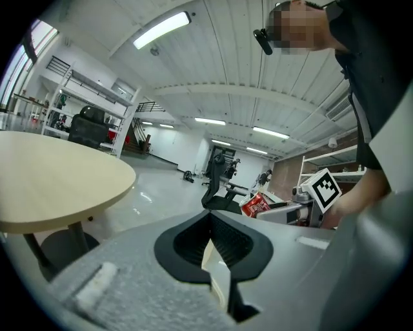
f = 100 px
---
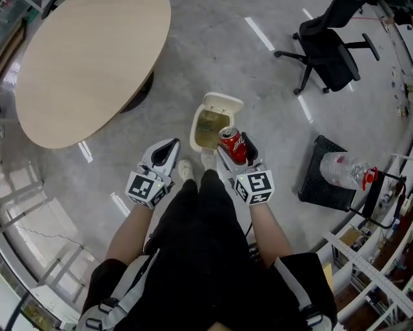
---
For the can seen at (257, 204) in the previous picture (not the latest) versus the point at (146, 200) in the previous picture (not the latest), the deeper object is the point at (146, 200) in the previous picture (not the latest).
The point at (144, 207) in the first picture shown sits 4.3 feet from the camera.
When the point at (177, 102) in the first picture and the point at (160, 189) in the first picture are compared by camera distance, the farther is the point at (177, 102) in the first picture.
